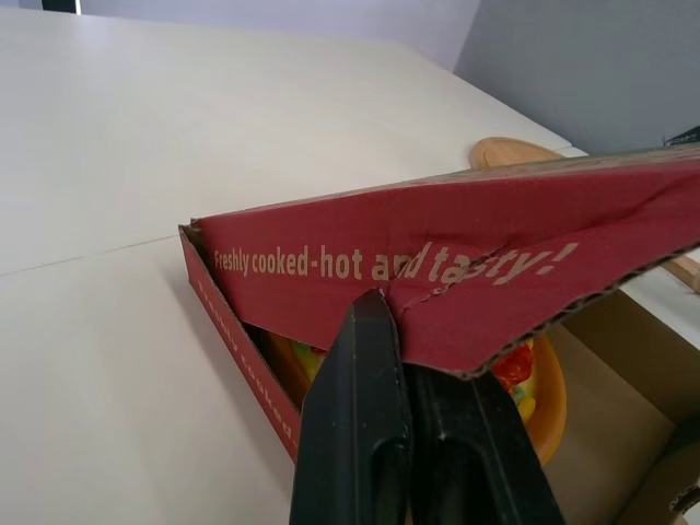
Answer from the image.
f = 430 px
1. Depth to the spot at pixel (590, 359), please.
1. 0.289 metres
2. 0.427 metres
1.
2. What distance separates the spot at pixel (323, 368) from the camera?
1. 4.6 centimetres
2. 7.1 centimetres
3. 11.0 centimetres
2.
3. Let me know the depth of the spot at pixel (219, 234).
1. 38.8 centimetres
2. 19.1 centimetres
2.
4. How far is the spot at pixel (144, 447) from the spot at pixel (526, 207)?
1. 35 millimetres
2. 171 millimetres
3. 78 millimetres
2.
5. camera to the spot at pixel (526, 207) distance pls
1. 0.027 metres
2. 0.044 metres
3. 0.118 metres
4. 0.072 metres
4.
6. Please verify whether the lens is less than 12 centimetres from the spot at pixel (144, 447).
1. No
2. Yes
1.
